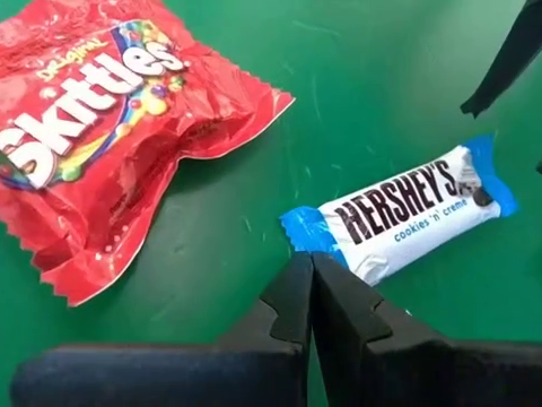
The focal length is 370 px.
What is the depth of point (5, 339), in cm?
7.5
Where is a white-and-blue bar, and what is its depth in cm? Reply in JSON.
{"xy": [399, 211], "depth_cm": 11.6}
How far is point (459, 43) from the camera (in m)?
0.164
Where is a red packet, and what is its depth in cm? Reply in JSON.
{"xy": [79, 137], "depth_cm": 8.6}
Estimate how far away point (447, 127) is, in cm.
14.5
